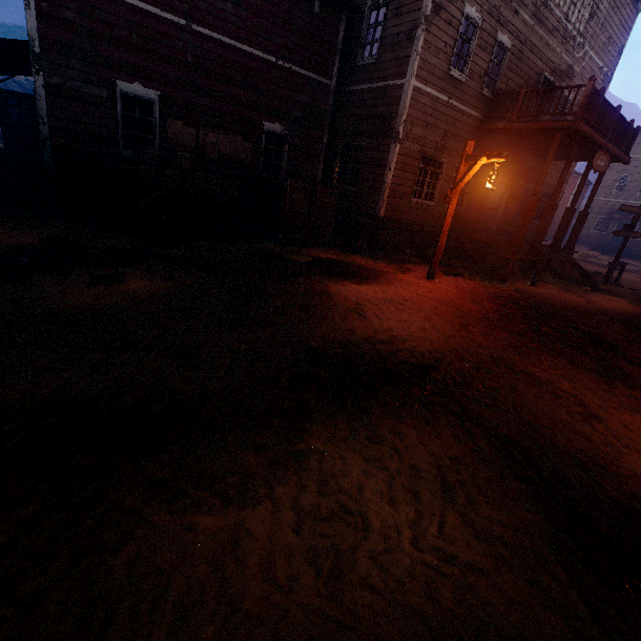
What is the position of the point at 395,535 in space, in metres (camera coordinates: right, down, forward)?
(0.47, 1.34, 2.10)

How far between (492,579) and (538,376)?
11.1ft

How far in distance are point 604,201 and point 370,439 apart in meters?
43.8

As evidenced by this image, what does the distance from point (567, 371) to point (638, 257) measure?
38188 millimetres

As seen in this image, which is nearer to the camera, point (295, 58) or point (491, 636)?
point (491, 636)

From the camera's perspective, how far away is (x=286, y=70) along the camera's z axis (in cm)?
1032

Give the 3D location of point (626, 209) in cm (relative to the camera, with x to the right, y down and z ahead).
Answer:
(1327, -481, 1449)

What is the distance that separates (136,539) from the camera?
5.99 feet

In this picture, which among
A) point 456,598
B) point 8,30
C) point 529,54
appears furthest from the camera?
point 8,30

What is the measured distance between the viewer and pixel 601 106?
1059 centimetres

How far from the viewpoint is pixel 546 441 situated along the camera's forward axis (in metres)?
3.28

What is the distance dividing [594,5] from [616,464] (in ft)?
62.9

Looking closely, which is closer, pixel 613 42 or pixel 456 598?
pixel 456 598

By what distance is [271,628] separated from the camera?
1583mm

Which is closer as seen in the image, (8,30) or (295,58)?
(295,58)

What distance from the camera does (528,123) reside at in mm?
10848

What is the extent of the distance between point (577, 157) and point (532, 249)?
5.51m

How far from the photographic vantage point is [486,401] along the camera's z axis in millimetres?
3774

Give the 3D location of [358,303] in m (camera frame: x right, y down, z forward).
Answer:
(0.71, -0.33, 6.24)

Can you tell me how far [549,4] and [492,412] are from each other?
626 inches

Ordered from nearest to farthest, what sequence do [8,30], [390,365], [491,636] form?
[491,636] → [390,365] → [8,30]

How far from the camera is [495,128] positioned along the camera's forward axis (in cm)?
1166

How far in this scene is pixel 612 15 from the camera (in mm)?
14352
